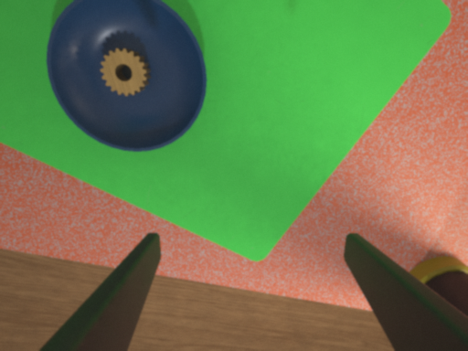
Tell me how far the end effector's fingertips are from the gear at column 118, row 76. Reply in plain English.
Distance from the fingertips to the gear at column 118, row 76: 7.1 in.

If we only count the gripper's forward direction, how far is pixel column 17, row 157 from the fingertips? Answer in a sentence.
Along where the gripper points, the separation between its tips and pixel column 17, row 157 is 5.5 in.

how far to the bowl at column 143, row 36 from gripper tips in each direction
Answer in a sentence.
Relative to the jaws and in their own frame, the bowl at column 143, row 36 is 3.3 in to the left, 4.6 in up and 5.2 in forward.

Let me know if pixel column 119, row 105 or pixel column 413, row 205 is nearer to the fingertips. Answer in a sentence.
Considering pixel column 119, row 105 and pixel column 413, row 205, the one nearest the gripper tips turns out to be pixel column 119, row 105.

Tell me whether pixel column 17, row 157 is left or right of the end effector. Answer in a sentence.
Relative to my fingers, pixel column 17, row 157 is on my left.

